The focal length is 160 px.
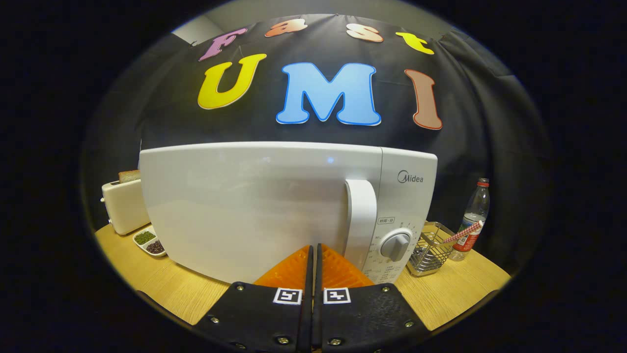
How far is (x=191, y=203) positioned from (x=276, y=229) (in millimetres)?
102

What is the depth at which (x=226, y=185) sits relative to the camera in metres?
0.134

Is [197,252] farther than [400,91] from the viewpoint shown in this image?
No

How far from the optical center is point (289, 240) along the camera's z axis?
0.144 metres

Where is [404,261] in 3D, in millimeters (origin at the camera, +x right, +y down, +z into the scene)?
(117, 124, 155)

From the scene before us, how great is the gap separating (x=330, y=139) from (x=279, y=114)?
0.191 metres

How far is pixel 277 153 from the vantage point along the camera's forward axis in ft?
0.427

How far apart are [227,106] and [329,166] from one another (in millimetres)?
562

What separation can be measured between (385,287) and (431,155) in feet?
0.485

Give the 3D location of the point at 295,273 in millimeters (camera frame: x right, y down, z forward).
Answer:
(-13, 74, 89)

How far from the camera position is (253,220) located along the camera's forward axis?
0.459ft

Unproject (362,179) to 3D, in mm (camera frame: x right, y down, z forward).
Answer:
(43, 3, 135)

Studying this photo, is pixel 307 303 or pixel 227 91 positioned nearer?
pixel 307 303

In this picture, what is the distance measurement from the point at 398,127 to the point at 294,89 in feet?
1.216

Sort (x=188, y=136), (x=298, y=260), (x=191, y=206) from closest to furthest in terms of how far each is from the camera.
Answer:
(x=298, y=260) → (x=191, y=206) → (x=188, y=136)

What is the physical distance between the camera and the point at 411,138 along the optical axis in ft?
1.460

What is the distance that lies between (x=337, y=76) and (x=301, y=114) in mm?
204

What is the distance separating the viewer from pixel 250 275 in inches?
6.08

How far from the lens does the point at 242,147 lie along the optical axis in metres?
0.129

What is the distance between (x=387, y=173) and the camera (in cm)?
13.4

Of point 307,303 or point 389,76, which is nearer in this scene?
point 307,303

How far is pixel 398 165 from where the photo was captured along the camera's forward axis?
0.133 metres

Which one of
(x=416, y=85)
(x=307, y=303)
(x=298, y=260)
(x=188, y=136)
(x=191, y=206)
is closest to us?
(x=307, y=303)
